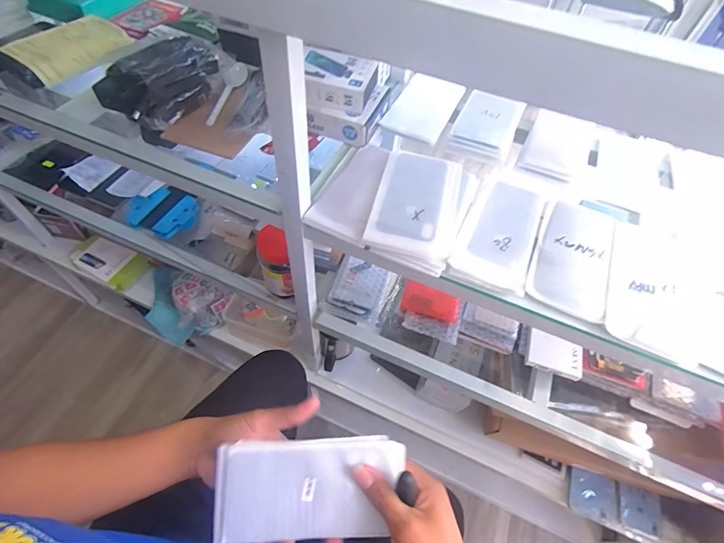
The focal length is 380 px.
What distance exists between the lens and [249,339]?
2.783ft

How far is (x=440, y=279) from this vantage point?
41.5 cm

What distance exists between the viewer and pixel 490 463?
0.80m

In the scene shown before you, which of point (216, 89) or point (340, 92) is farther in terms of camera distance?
point (216, 89)

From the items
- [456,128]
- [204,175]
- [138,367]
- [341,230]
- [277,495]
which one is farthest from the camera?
[138,367]

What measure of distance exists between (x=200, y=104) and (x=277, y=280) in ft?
0.90

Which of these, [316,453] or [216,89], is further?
[216,89]

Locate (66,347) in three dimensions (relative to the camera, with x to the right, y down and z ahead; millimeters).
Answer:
(-900, 232, 1162)

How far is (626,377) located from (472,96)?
0.48 meters

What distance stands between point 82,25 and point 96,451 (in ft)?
2.02

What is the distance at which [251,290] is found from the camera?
679mm

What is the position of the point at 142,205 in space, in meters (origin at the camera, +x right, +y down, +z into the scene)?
(-0.426, -0.128, 0.740)

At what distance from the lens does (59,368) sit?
113.1cm

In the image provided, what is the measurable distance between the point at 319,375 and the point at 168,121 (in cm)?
56.5

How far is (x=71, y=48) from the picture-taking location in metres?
0.56

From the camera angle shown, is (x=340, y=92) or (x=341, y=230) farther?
(x=340, y=92)

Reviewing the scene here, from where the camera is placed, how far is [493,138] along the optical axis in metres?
0.53

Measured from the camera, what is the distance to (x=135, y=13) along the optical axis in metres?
0.66

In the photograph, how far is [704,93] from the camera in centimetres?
18.4

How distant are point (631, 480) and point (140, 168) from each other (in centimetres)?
96.4

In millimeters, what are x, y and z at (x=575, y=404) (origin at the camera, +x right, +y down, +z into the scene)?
(365, 227, 653)

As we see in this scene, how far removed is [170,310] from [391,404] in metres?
0.55

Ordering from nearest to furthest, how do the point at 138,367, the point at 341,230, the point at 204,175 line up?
1. the point at 341,230
2. the point at 204,175
3. the point at 138,367
